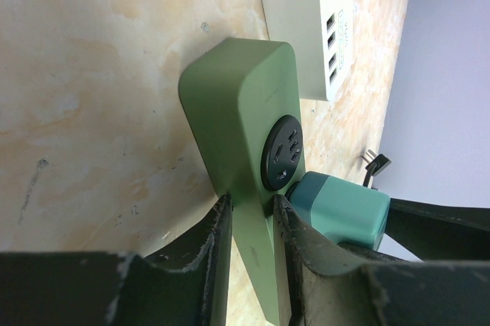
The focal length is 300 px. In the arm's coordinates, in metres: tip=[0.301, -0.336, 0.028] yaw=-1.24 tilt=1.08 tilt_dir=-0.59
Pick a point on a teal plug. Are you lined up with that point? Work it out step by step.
Teal plug: at (341, 207)
Going straight down, the gripper lands at: (223, 192)
Error right in the image ≈ 0.019 m
Error up in the image ≈ 0.000 m
Image right, in the arm's axes = (cos(yaw), sin(yaw)) = (cos(-1.24), sin(-1.24)) = (0.325, -0.946)
Image up, in the arm's axes = (-sin(yaw), cos(yaw)) = (0.946, 0.325)
Move = error right * image right + error up * image up = 0.019 * (0.325, -0.946) + 0.000 * (0.946, 0.325) = (0.006, -0.018) m
New position = tip + move = (0.301, -0.336) + (0.006, -0.018) = (0.307, -0.354) m
Distance to move = sqrt(0.006^2 + (-0.018)^2) = 0.019 m
Lined up (within 0.02 m)? 0.019 < 0.02, so yes
